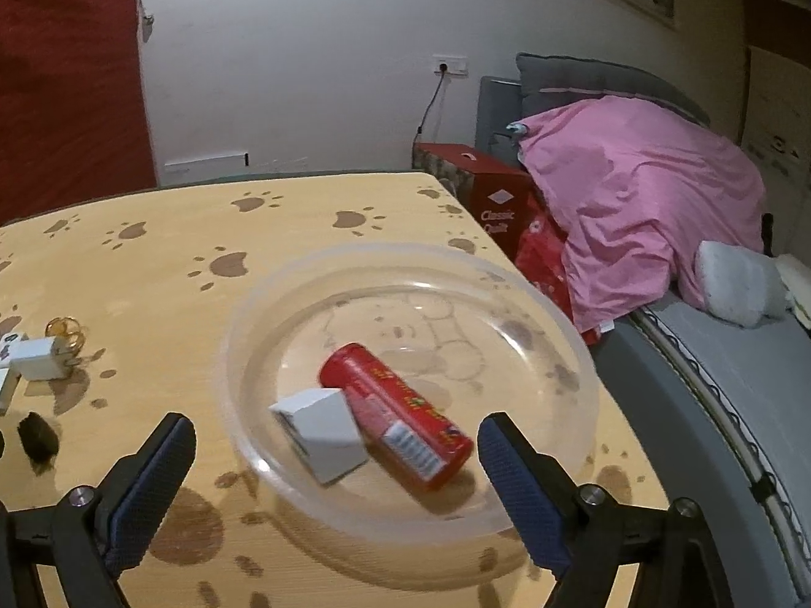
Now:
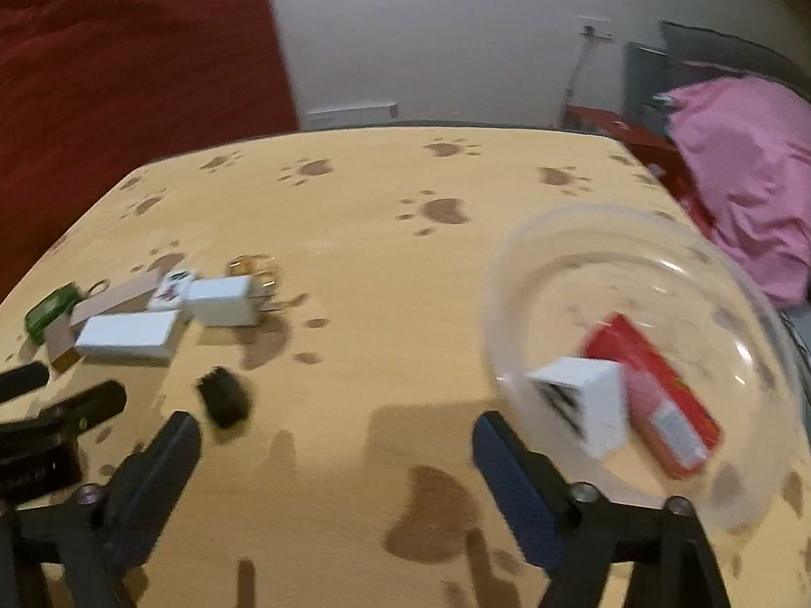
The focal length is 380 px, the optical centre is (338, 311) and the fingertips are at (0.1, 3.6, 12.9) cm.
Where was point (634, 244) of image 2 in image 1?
[407, 275]
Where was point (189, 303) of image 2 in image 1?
[16, 361]
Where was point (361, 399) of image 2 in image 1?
[134, 434]
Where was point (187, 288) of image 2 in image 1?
[15, 348]
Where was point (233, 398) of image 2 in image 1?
[40, 438]
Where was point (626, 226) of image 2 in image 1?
[397, 259]
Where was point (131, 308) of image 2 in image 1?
out of view
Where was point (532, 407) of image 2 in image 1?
[265, 436]
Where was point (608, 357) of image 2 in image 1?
[337, 385]
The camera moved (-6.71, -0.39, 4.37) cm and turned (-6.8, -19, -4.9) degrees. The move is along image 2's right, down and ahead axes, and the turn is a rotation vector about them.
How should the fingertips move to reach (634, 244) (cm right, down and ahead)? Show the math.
In image 1: (407, 275)
Lens distortion: too large to triangulate
Estimated depth ≈ 22.5 cm
Right of the camera ≈ 22.9 cm
Down from the camera ≈ -5.2 cm
From the fingertips = (right, down, depth) - fingertips = (22.9, -5.2, 22.5) - (0.1, 3.6, 12.9) = (22.8, -8.8, 9.6) cm
Between the fingers? no
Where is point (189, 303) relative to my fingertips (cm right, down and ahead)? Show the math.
In image 1: (16, 361)
Lens distortion: too large to triangulate
Estimated depth ≈ 22.6 cm
Right of the camera ≈ -9.4 cm
Down from the camera ≈ -0.5 cm
From the fingertips = (right, down, depth) - fingertips = (-9.4, -0.5, 22.6) - (0.1, 3.6, 12.9) = (-9.5, -4.1, 9.7) cm
Between the fingers? no
